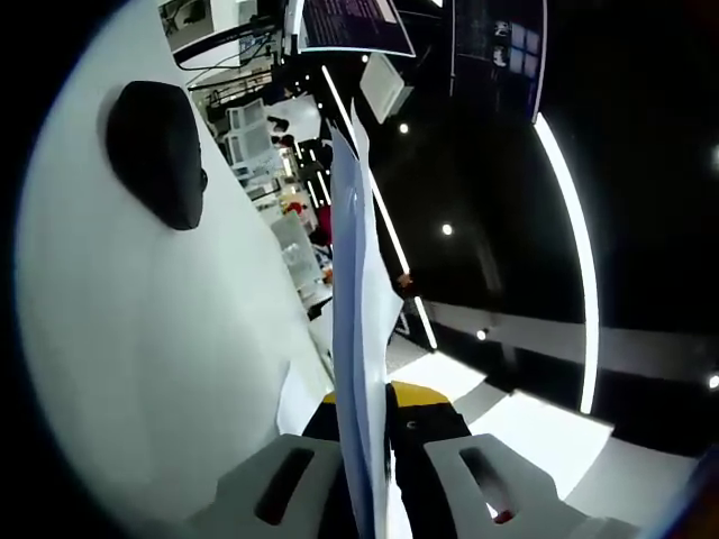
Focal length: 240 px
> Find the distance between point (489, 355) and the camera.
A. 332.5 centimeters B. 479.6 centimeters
A.
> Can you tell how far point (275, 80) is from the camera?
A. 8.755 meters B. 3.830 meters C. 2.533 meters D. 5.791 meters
C.
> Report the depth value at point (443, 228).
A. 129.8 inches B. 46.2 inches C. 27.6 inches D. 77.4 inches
A.
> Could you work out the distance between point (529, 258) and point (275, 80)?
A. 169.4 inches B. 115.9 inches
A.
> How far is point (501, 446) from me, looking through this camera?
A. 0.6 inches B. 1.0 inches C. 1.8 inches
C.
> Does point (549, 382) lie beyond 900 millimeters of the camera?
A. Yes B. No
A.
